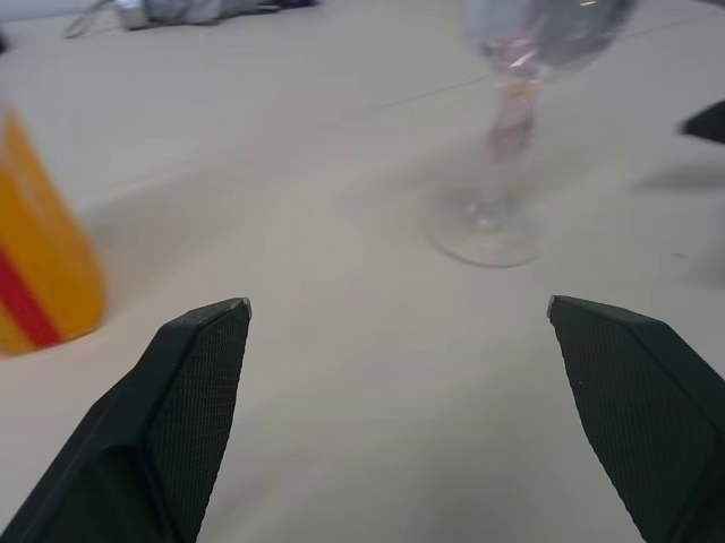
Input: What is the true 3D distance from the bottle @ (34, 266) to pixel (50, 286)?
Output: Approximately 1.1cm.
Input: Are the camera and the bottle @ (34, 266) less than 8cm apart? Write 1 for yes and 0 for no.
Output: 0
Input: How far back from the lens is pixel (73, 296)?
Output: Approximately 17.7cm.
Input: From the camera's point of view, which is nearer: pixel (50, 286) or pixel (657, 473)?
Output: Pixel (657, 473).
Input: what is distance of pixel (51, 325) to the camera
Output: Approximately 17.7cm.
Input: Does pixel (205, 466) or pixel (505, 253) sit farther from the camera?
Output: Pixel (505, 253).
